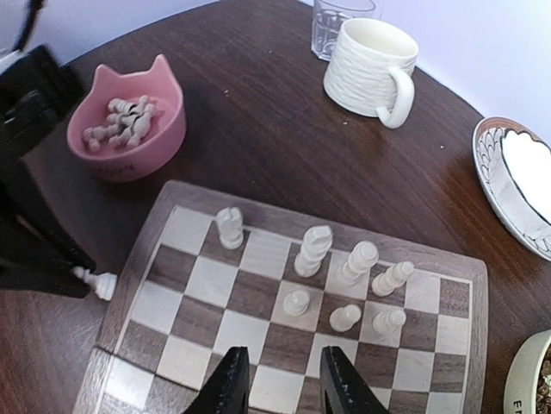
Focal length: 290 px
[request] Where along the depth axis is pixel 498,299, counting from the camera?
A. 15 centimetres B. 22 centimetres
[reply] B. 22 centimetres
[request] Let me know whether pixel 102,393 is farther from the camera than 30 centimetres.
A. No B. Yes
[reply] A. No
[request] Need depth of pixel 186,73 from the camera.
A. 59 centimetres B. 103 centimetres C. 34 centimetres D. 178 centimetres
[reply] C. 34 centimetres
